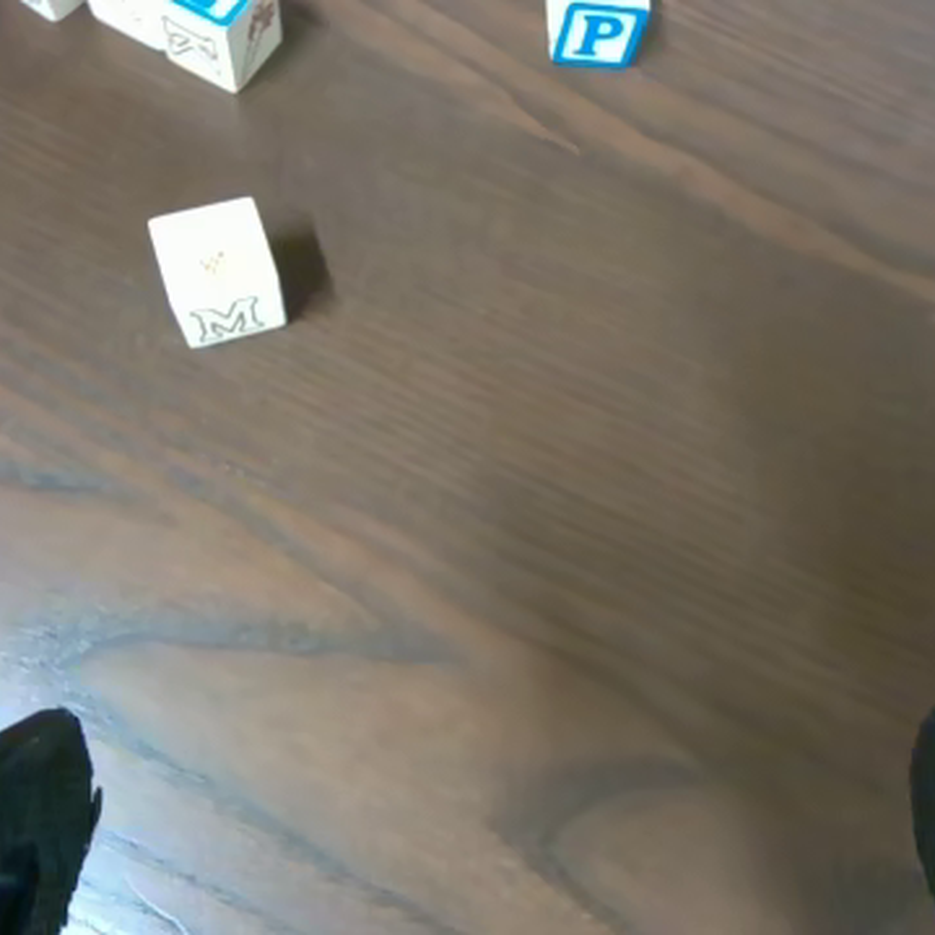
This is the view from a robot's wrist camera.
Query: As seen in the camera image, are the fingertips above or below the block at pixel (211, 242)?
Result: Below
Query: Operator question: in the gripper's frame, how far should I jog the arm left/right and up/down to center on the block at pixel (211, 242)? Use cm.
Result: Left: 8.0 cm; up: 2.9 cm
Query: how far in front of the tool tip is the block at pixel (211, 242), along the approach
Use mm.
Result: 171 mm
